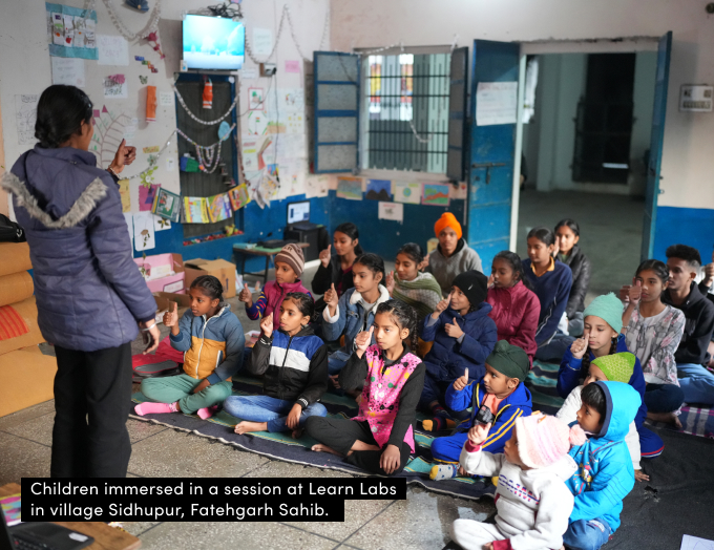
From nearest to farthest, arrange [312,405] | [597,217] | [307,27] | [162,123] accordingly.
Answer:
[312,405], [162,123], [307,27], [597,217]

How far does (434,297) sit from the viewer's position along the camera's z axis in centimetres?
470

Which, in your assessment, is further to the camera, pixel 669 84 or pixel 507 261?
pixel 669 84

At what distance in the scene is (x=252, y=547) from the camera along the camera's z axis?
2.86m

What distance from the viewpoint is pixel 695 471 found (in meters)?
3.49

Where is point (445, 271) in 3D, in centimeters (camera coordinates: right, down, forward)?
(65, -3, 529)

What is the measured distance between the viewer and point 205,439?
379 cm

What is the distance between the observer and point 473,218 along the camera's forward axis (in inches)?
285

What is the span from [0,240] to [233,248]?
309 cm

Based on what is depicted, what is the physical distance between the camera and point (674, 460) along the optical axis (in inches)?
142

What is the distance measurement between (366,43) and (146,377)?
4897mm

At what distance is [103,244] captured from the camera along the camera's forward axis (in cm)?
251

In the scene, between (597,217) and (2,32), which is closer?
(2,32)

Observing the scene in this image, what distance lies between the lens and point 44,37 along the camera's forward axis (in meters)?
5.35

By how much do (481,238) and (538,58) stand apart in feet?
25.7

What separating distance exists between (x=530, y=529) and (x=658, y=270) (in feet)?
6.59

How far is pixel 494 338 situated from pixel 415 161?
14.4 feet

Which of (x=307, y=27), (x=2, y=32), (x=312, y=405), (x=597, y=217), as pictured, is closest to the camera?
(x=312, y=405)

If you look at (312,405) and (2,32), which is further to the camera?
(2,32)

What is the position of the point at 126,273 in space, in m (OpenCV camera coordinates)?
(-0.82, -0.01, 2.56)

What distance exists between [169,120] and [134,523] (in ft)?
14.0

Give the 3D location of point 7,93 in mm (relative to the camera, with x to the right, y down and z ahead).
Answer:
(-2513, -1304, 5188)

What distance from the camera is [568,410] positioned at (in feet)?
10.7
